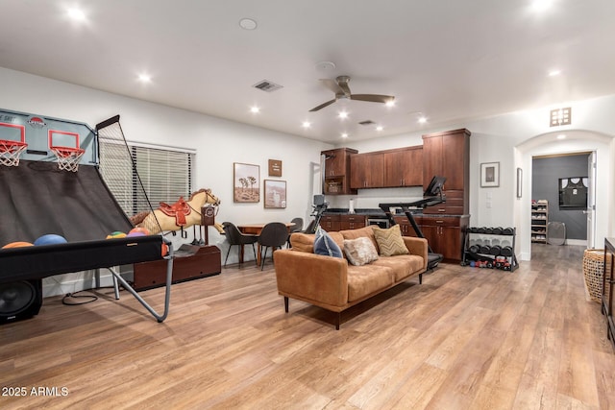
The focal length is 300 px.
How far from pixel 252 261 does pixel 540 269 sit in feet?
17.5

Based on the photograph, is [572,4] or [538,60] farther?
[538,60]

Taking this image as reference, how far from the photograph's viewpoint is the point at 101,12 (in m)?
2.57

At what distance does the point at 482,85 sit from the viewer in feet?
13.8

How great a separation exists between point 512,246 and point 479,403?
14.4ft

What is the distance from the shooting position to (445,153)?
5867mm

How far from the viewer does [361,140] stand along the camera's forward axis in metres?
7.78

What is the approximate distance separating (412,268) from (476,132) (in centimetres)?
370

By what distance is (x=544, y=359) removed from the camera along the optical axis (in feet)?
7.33

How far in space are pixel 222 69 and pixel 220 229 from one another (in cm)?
260

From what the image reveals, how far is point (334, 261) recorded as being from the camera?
2727 millimetres

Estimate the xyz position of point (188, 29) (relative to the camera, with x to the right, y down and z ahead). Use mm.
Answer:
(-1138, -1686, 2838)

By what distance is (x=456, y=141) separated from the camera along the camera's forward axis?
5.74 meters

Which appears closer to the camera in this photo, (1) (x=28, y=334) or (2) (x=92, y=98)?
(1) (x=28, y=334)

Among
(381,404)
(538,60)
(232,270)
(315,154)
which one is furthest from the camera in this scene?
(315,154)

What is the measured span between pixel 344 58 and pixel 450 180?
358cm

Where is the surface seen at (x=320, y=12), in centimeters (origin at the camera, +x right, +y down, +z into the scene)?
(11, -168, 259)

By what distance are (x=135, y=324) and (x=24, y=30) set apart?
3.01m

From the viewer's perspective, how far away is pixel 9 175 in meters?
3.16

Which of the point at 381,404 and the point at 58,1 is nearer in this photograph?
the point at 381,404

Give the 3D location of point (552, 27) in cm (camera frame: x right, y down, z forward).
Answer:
(229, -166, 277)

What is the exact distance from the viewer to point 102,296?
3.85 meters

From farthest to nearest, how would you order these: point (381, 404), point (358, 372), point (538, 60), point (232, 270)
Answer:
1. point (232, 270)
2. point (538, 60)
3. point (358, 372)
4. point (381, 404)
